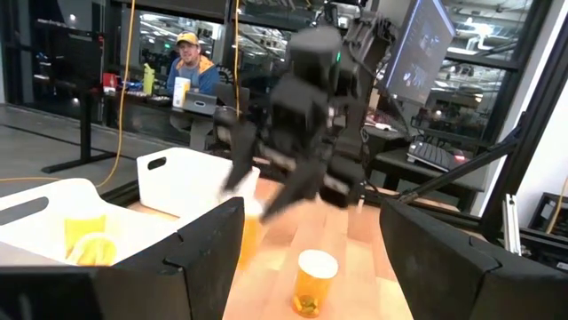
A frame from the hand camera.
**Question:** Checking: how far is the table at pixel [366, 267] from my camera right now?
**Answer:** around 467 mm

**Question:** Please report the distance between the lens and the point at [366, 292].
**Answer:** around 405 mm

**Question:** Can you see whether the point at [174, 89] or the point at [178, 244] is farther from the camera?
**Answer:** the point at [174, 89]

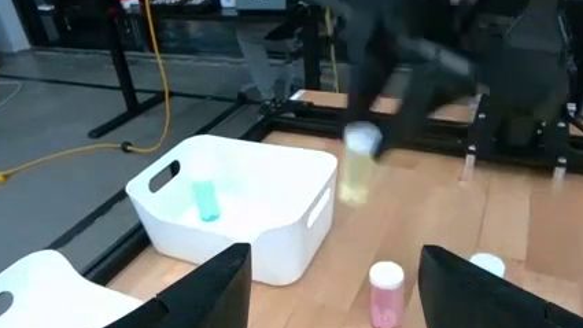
**Question:** Checking: how far is the whitish cap at pixel [362, 139] from my camera right now?
**Answer:** around 323 mm

**Question:** Please report the distance between the lens and the point at [317, 44].
**Answer:** around 2315 mm

**Question:** Can you see whether the point at [181, 121] or the point at [307, 280] is farther from the camera?
**Answer:** the point at [181, 121]

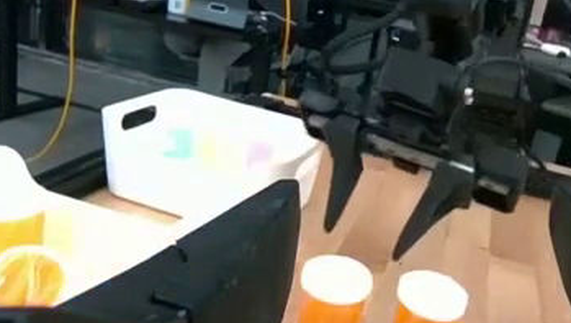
**Question:** Checking: how far is the point at [516, 271] from my camera right now?
**Answer:** around 507 mm

**Question:** Please report the distance between the lens and the point at [542, 100].
**Answer:** around 988 mm

**Question:** Can you see whether the point at [0, 256] or the point at [56, 153] is farther from the camera?
**Answer:** the point at [56, 153]

